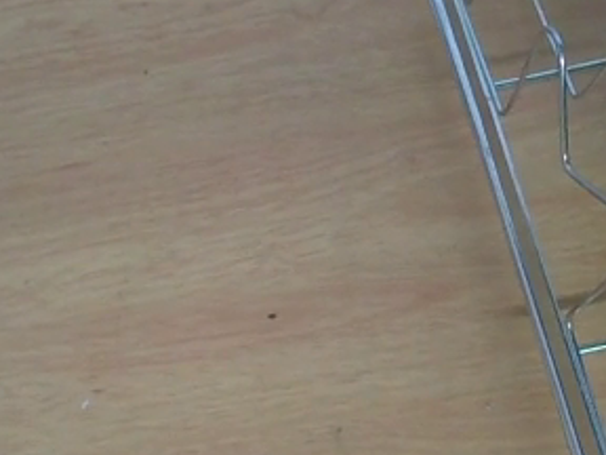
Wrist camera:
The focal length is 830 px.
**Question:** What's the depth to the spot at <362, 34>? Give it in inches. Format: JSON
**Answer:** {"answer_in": 15}

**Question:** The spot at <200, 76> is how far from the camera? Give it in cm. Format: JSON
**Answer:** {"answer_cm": 37}

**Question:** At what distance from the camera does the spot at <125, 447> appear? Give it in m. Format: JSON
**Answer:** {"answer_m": 0.32}

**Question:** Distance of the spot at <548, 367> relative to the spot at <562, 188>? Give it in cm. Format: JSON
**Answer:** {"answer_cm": 8}

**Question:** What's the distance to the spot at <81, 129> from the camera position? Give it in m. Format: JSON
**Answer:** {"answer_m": 0.37}

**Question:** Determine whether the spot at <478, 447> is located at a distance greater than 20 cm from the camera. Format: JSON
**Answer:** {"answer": true}

